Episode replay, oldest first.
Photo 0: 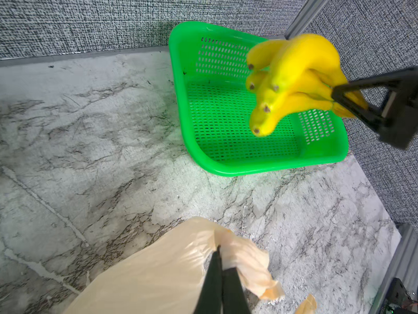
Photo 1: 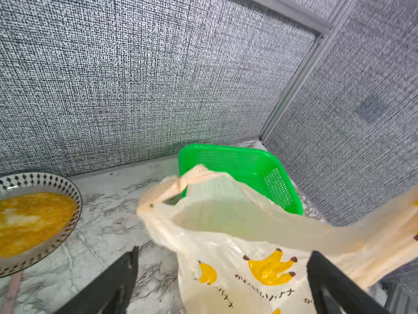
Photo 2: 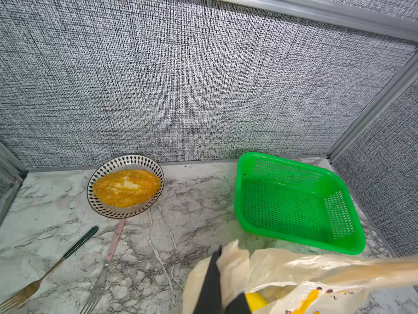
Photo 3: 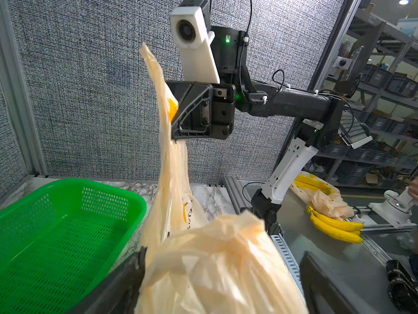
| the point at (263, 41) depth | 63.0 cm |
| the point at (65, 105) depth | 61.1 cm |
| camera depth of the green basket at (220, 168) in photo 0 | 23.5 cm |
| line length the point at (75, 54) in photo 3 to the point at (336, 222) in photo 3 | 103.6 cm |
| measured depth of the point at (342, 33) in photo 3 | 63.9 cm |
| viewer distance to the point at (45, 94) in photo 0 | 27.9 cm |
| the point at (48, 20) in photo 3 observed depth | 51.1 cm |
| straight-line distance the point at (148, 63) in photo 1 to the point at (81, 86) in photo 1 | 14.5 cm |
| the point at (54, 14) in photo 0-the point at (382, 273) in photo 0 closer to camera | the point at (54, 14) in photo 0 |
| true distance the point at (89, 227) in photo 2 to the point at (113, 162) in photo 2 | 18.7 cm |
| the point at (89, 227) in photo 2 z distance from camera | 47.0 cm |
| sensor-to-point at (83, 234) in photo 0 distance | 24.1 cm |
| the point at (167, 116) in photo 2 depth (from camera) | 54.5 cm |
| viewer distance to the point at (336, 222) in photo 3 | 64.2 cm |
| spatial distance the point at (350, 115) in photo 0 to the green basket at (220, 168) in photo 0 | 19.7 cm |
